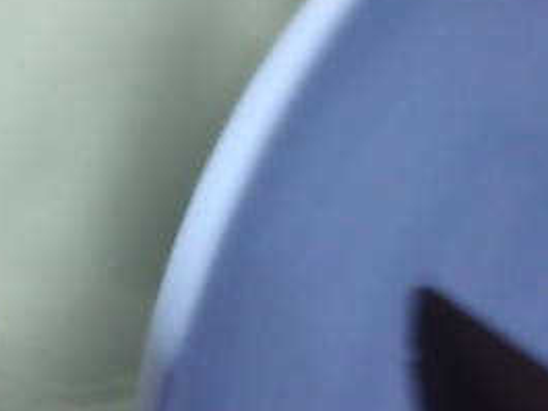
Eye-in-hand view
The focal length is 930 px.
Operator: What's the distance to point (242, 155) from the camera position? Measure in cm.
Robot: 10.7cm.
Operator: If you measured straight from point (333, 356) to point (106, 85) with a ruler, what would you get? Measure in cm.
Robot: 13.5cm.
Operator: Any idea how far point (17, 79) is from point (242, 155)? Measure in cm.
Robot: 14.9cm.
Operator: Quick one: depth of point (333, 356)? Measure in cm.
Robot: 14.5cm.
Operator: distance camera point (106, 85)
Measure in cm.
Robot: 25.5cm.
